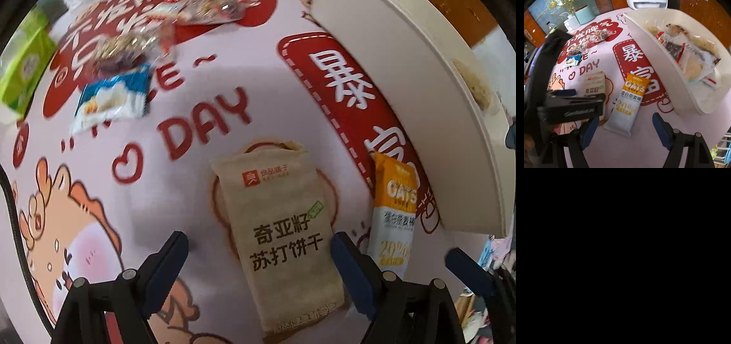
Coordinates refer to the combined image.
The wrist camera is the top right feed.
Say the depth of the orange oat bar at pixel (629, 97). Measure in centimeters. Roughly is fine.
15
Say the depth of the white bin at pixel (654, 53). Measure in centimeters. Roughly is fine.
14
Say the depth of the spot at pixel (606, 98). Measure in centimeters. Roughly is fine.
18
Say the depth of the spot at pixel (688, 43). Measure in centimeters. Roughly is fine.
15
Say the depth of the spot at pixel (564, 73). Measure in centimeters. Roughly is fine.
24
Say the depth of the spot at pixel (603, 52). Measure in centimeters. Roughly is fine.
24
